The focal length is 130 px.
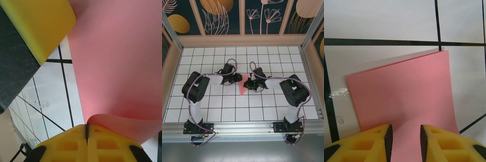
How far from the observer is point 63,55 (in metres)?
0.14

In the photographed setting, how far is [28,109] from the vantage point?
0.31 metres

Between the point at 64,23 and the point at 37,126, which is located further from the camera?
the point at 37,126

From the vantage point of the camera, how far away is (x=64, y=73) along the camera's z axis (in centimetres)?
14.4

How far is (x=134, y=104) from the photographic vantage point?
85mm

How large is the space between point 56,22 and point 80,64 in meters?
0.05

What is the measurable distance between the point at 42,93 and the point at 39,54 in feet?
0.50

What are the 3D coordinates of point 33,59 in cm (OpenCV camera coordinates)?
(-2.4, -1.1, 6.8)

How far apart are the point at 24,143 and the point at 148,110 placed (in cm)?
50.8

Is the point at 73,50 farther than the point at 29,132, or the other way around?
the point at 29,132

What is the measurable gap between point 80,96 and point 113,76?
1.96 inches

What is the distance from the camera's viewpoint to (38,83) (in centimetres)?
21.5

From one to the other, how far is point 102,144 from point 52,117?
0.15 m

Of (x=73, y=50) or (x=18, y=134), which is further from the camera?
(x=18, y=134)

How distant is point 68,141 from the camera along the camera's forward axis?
71mm

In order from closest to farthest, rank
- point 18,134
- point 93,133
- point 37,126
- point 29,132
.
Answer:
point 93,133
point 37,126
point 29,132
point 18,134

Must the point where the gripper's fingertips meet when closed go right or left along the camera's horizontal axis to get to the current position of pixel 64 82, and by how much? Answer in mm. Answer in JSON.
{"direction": "left", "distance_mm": 23}

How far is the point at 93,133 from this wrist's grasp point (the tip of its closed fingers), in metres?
0.02

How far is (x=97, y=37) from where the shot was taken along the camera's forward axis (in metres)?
0.09

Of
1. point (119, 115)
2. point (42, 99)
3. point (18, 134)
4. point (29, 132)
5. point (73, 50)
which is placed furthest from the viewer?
point (18, 134)

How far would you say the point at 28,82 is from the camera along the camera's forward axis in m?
0.25

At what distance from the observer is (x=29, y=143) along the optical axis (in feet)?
1.48

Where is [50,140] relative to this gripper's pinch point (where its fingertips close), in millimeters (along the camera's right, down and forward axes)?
(-21, -4, -23)

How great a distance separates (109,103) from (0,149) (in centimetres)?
74.8

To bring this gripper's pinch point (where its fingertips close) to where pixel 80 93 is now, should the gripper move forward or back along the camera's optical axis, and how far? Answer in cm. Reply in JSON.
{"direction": "forward", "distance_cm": 3.7}

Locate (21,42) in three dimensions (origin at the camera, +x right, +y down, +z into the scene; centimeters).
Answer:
(-2.8, -1.8, 6.3)

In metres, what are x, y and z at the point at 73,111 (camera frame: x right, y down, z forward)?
(-0.009, 0.035, 0.154)
